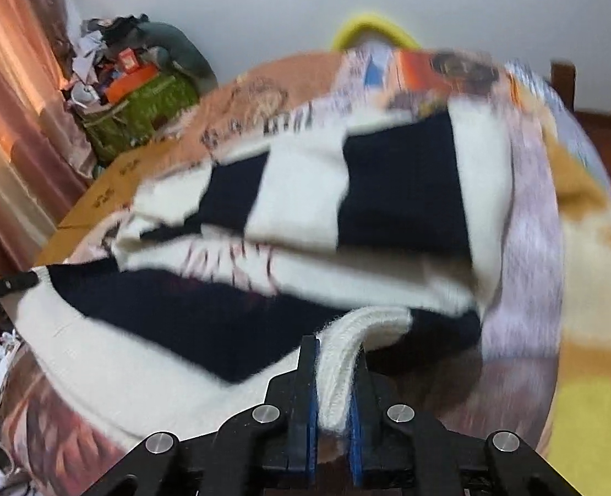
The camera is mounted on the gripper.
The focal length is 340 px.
distance camera pixel [326, 81]
A. 132.0 cm
B. 68.4 cm
B.
Pixel [558, 170] or pixel [314, 43], which one's closer?
A. pixel [558, 170]
B. pixel [314, 43]
A.
please estimate depth for pixel [408, 299]
A. 49.7 cm
B. 23.6 cm
C. 11.2 cm
B.
Can you tell how far pixel [599, 413] is from the camera?
A. 7.0 cm
B. 13.5 cm
B.
